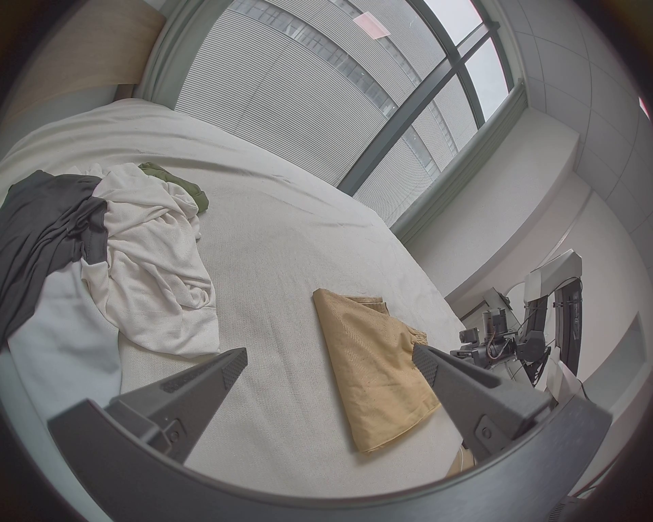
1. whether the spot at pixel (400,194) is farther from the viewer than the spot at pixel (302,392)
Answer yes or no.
Yes.
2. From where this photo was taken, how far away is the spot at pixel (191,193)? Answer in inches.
9.5 inches.
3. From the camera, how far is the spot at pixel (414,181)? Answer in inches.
59.6 inches.
